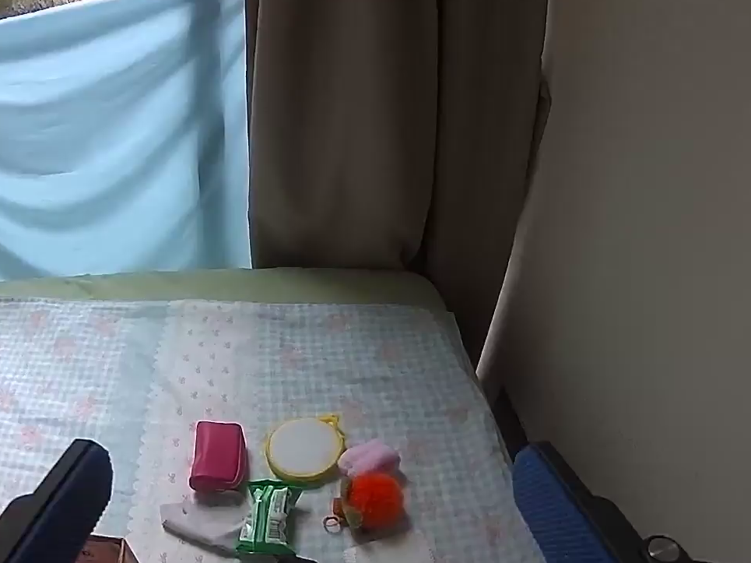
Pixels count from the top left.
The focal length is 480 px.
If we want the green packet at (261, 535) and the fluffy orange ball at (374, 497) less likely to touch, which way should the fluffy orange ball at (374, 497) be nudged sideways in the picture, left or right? right
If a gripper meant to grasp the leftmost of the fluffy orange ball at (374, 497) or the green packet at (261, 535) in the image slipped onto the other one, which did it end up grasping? the fluffy orange ball
